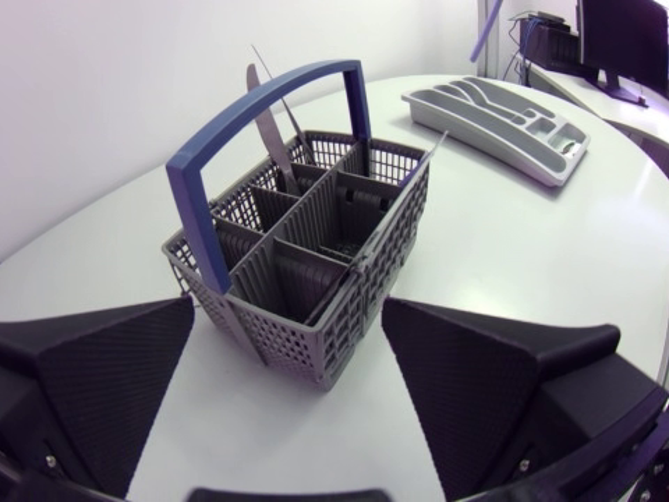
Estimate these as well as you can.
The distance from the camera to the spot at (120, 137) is 50.3 cm.
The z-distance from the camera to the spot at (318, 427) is 23.6 cm.
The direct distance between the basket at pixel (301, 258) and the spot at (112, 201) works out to 50.5 cm.
